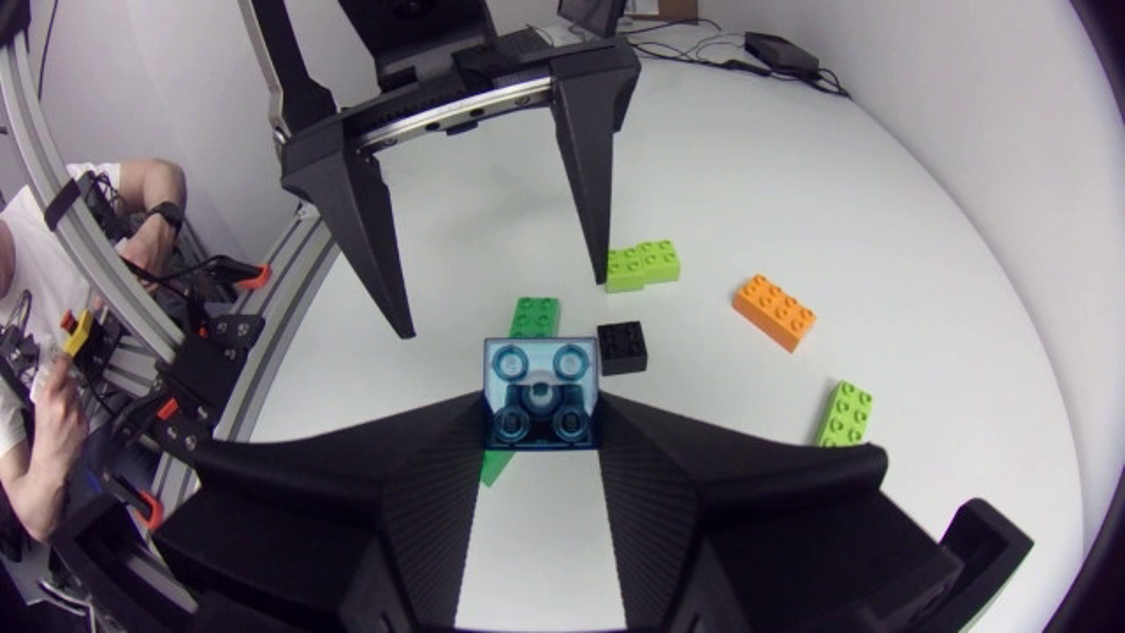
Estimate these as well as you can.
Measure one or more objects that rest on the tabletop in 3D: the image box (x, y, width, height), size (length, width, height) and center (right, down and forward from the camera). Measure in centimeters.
orange toy brick: [733, 274, 83, 78], [6.1, 3.3, 2.3], [16.5, 0.0, 28.2] cm
green toy brick: [636, 239, 44, 44], [3.1, 2.8, 2.3], [8.0, -4.3, 32.8] cm

